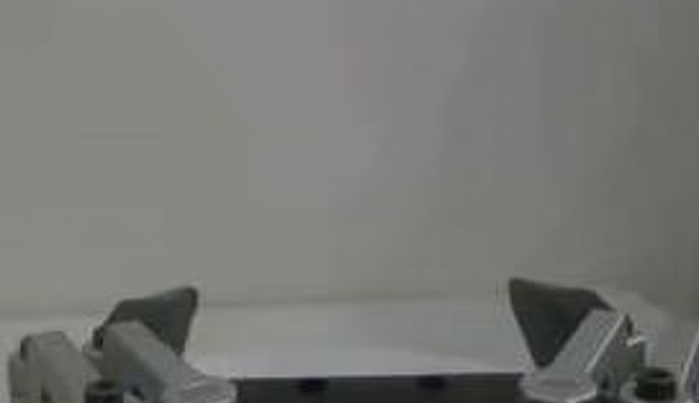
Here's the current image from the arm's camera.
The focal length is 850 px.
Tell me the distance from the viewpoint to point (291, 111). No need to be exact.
58 centimetres.
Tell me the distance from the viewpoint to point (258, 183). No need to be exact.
59 centimetres.
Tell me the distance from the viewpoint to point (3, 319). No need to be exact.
57 centimetres.
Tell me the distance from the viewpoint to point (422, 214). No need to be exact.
61 centimetres.
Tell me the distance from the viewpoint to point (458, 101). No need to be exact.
60 centimetres.
